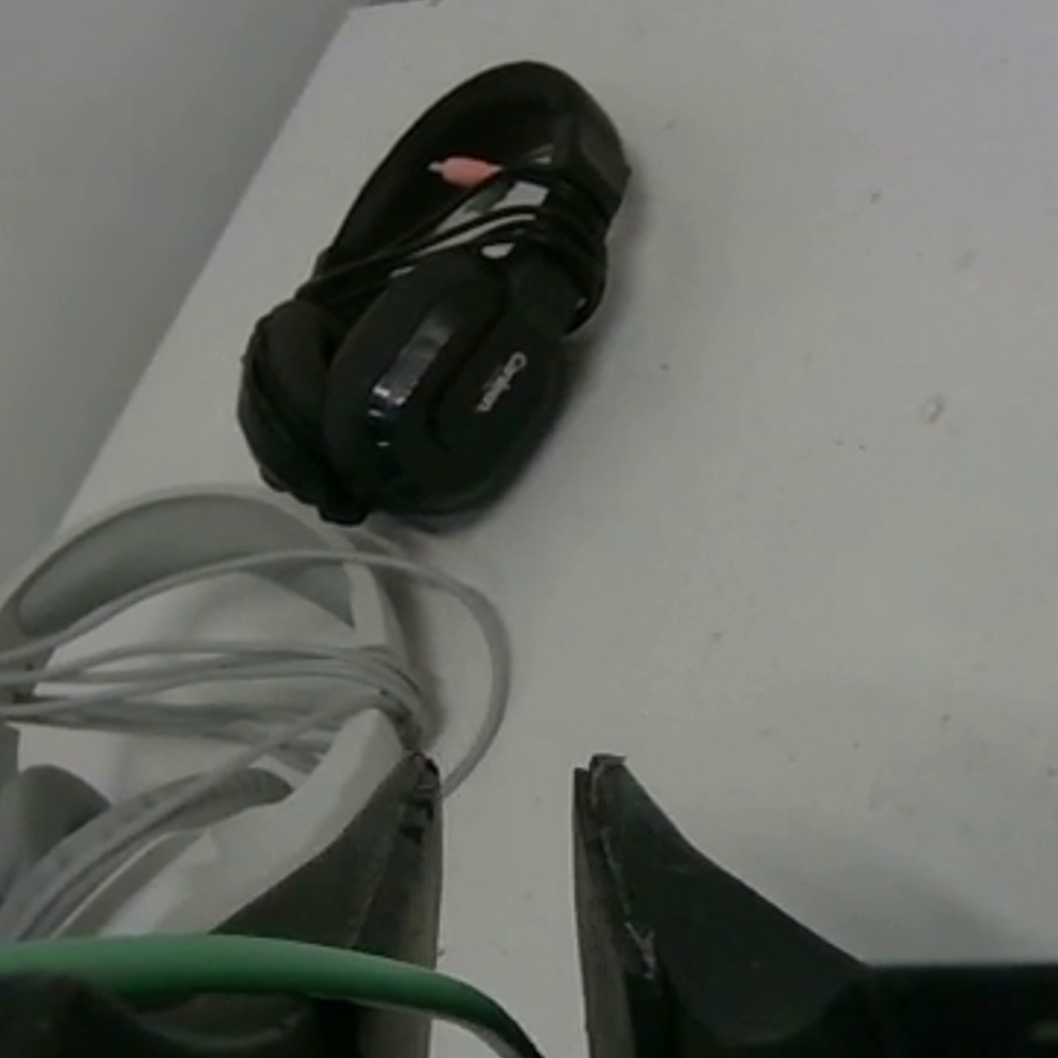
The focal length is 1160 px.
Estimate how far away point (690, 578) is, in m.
0.331
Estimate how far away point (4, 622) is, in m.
0.422
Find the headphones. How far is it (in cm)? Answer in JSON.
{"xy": [405, 379], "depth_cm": 35.7}
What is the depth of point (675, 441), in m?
0.357
